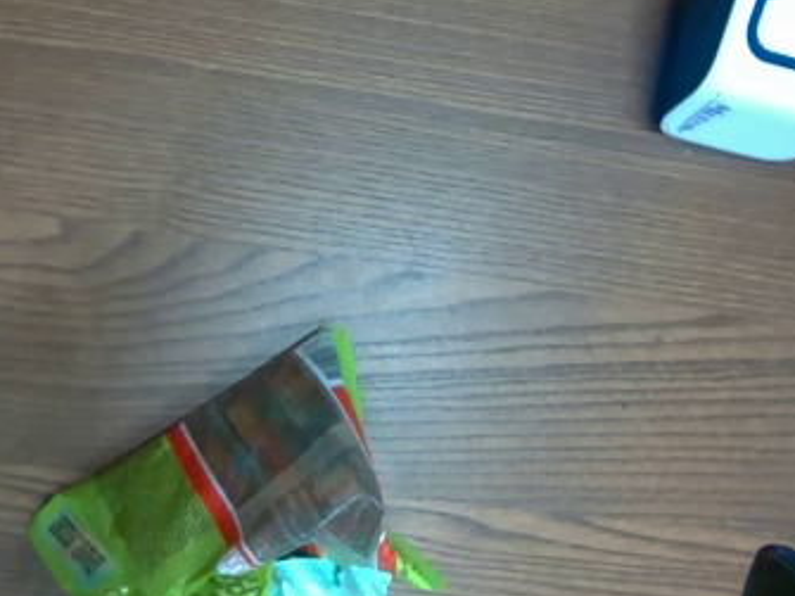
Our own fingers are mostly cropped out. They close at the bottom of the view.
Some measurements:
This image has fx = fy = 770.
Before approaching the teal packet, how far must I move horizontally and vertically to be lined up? Slide 0.2cm to the right and 18.9cm down.
